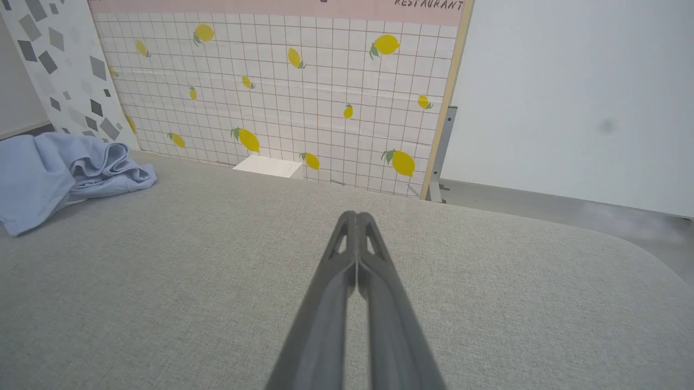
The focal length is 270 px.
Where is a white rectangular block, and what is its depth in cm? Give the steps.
Location: (258, 164)
Edges: (241, 161), (302, 171)
Span in pixels = √((302 - 241)² + (171 - 161)²) = 62 px
Actual span ≈ 23.7 cm
Depth = focal length · actual span / span in pixels = 270 · 23.7 / 62 = 103.2 cm
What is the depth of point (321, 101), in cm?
88.3
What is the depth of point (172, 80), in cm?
96.7
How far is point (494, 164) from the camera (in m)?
1.035
